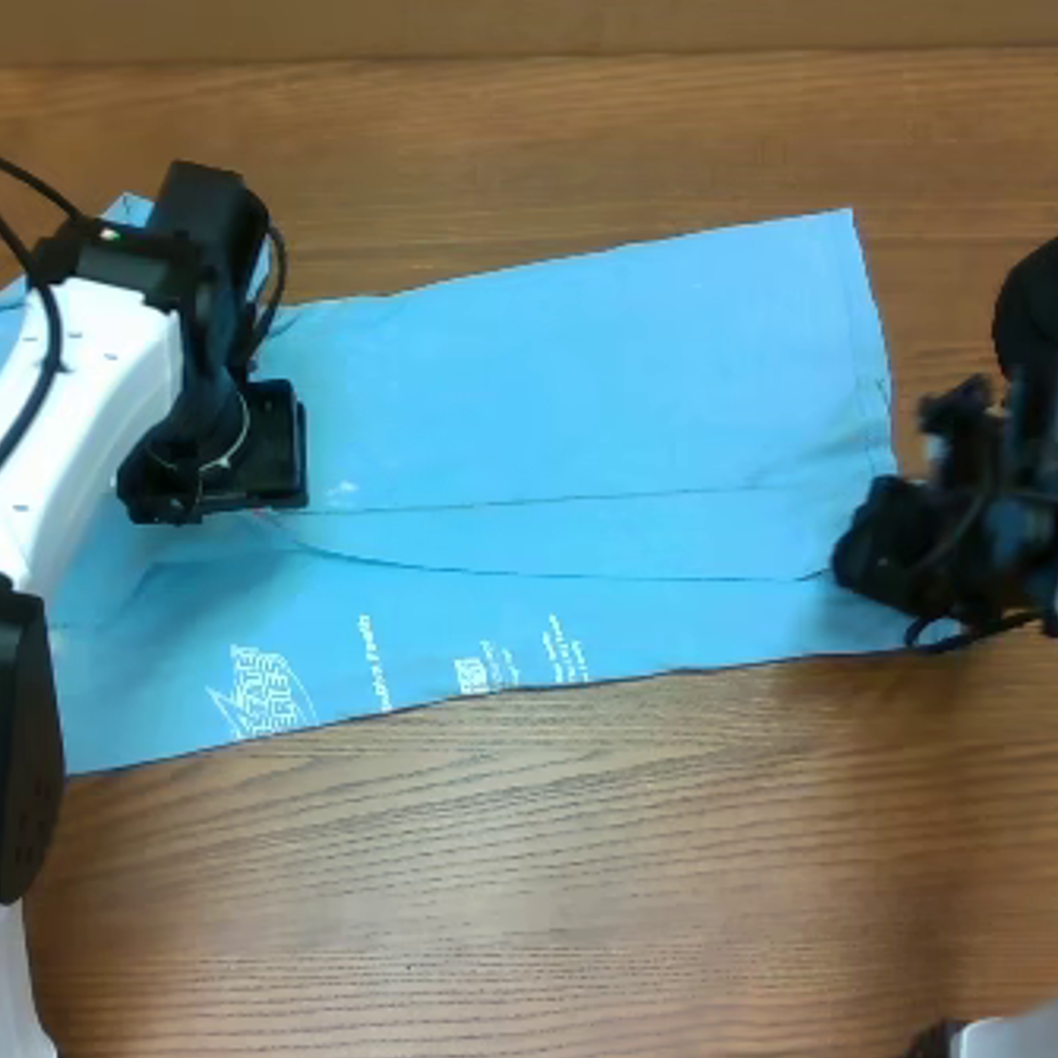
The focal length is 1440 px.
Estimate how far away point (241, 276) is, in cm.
73.4
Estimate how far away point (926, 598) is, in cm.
80.8
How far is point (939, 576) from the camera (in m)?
0.78
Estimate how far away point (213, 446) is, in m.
0.76
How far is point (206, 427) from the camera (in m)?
0.74
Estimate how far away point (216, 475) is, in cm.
78.4
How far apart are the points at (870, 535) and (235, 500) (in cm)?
35.5
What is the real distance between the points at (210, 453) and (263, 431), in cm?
4.8
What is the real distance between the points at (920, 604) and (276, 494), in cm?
37.0
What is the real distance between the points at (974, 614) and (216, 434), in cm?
44.4
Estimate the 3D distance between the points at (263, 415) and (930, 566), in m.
0.38
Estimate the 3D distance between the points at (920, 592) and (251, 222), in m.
0.42
